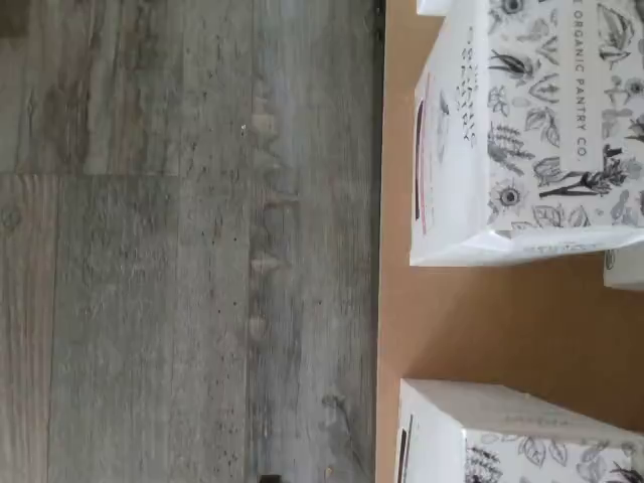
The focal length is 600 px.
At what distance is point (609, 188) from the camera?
211 millimetres

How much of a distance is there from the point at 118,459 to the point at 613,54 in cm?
40.6

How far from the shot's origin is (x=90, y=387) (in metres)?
0.447

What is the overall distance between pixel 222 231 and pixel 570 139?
29.9 centimetres

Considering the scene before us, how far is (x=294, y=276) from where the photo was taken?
1.517 feet

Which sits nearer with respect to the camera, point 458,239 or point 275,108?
point 458,239

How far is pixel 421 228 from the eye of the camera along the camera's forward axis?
346 mm

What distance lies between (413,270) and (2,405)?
1.024 feet

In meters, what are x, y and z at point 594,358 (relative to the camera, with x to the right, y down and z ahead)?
(0.168, 0.068, 0.389)

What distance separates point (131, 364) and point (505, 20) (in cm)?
35.3

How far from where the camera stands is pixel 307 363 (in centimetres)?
45.7

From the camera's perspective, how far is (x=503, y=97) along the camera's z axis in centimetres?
21.9

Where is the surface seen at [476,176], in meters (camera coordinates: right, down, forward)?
(0.055, -0.029, 0.230)

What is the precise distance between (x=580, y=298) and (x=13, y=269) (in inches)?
15.73

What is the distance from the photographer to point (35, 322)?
0.449m

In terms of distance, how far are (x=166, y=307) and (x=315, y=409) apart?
0.135 m

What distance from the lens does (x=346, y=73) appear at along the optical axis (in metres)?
0.478

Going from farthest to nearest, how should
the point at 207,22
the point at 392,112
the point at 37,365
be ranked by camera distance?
1. the point at 207,22
2. the point at 37,365
3. the point at 392,112

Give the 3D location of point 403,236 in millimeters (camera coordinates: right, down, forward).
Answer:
(47, -10, 397)

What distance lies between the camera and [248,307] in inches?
18.04

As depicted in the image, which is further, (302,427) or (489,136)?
(302,427)

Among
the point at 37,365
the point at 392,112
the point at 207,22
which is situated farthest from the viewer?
the point at 207,22

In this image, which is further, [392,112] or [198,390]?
[198,390]
